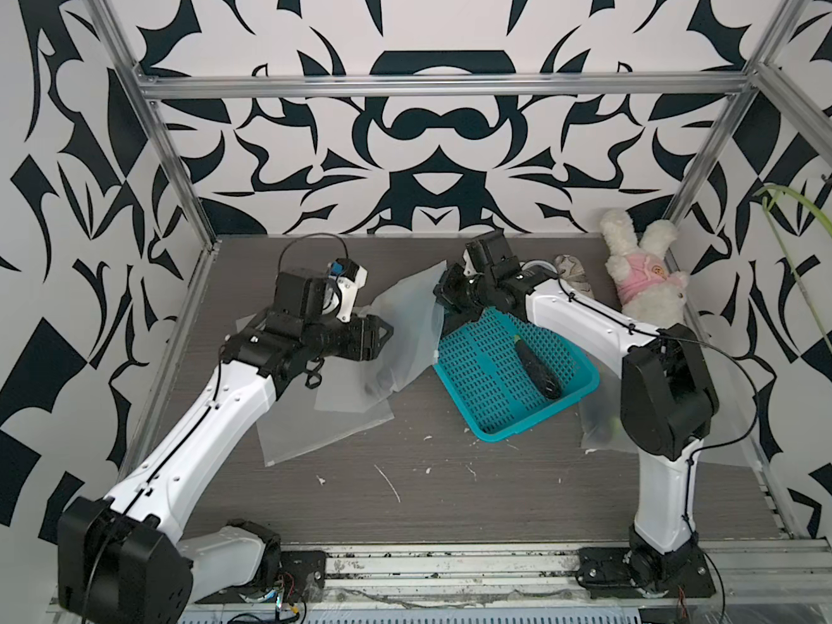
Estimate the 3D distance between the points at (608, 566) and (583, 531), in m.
0.062
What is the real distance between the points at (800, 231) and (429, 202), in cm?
73.1
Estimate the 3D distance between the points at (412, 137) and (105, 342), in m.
0.729
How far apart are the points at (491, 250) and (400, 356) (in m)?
0.295
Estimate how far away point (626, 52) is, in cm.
91.9
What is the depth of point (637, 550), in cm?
67.5
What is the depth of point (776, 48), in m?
0.873
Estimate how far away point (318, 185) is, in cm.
114.5
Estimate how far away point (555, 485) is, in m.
0.848
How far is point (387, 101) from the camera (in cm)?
98.6
